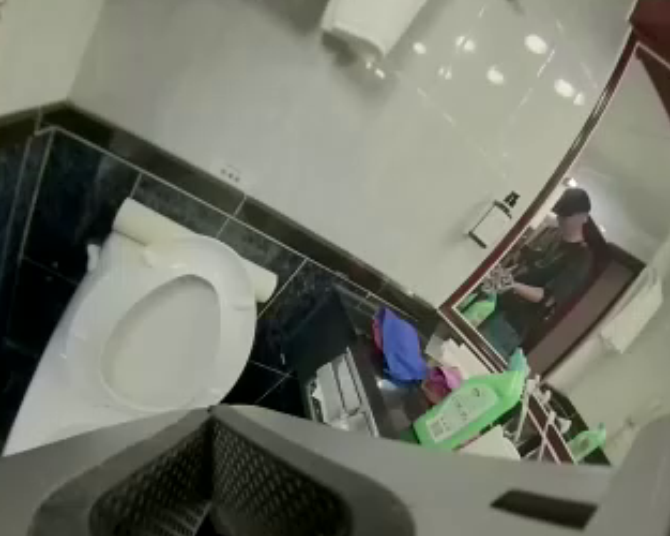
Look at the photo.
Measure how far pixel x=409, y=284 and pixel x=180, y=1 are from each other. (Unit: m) 0.905
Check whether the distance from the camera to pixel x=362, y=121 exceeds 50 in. No
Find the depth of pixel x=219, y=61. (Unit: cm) 53.7
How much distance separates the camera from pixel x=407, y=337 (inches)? 32.2
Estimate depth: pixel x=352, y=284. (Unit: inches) 36.7
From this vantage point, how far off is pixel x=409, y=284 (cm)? 99.5
